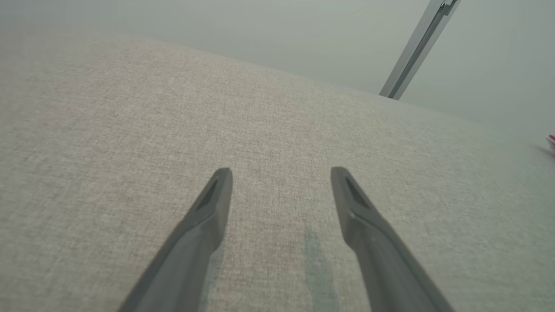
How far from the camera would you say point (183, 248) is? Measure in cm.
7.2
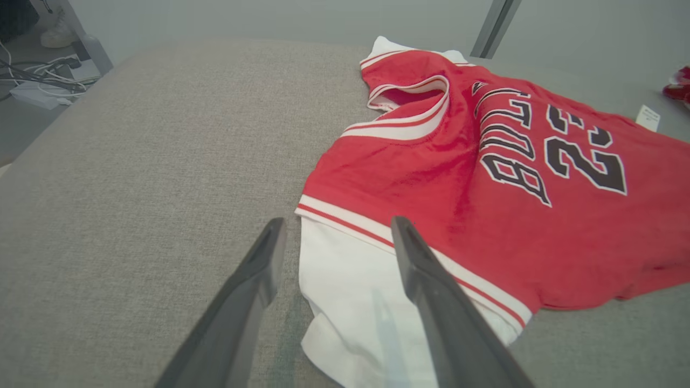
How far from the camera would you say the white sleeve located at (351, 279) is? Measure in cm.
16.0
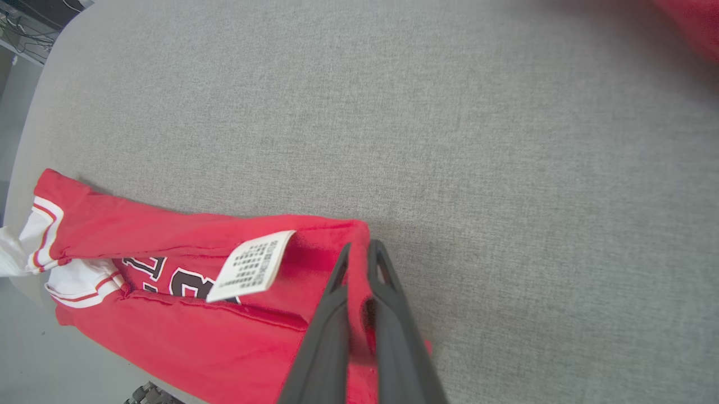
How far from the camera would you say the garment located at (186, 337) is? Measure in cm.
19.5
